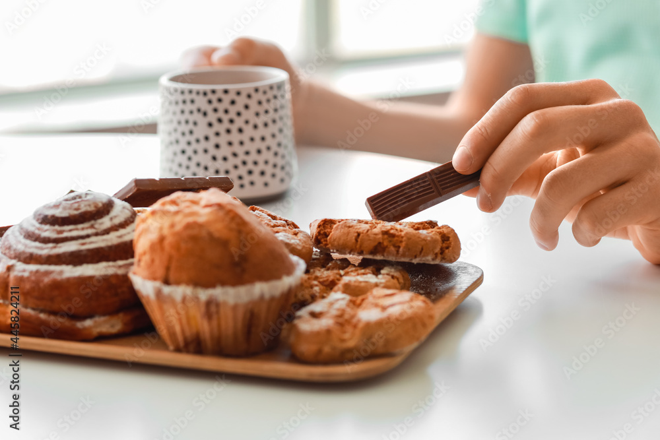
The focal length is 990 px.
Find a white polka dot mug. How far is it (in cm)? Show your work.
Position in the image: (229, 128)
Edges: (160, 95), (296, 162)
Apparent size = sqrt((296 - 160)**2 + (162 - 95)**2) = 152 px
Real size ~ 10.2 cm
Distance = focal length * real size / apparent size = 990 * 10.2 / 152 = 66.4 cm
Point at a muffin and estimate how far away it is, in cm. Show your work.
Position in the image: (211, 274)
Edges: (152, 206), (273, 343)
Apparent size = sqrt((273 - 152)**2 + (343 - 206)**2) = 183 px
Real size ~ 7.7 cm
Distance = focal length * real size / apparent size = 990 * 7.7 / 183 = 41.7 cm
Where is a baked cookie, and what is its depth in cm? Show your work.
Position in the image: (387, 239)
Edges: (311, 233), (460, 246)
Apparent size = sqrt((460 - 311)**2 + (246 - 233)**2) = 150 px
Real size ~ 7.3 cm
Distance = focal length * real size / apparent size = 990 * 7.3 / 150 = 48.2 cm
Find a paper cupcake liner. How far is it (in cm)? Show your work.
Position in the image: (218, 313)
Edges: (150, 316), (287, 309)
Apparent size = sqrt((287 - 150)**2 + (316 - 309)**2) = 137 px
Real size ~ 5.8 cm
Distance = focal length * real size / apparent size = 990 * 5.8 / 137 = 41.9 cm
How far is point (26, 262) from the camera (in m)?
0.44
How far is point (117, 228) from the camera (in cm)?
45.1
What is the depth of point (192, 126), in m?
0.66
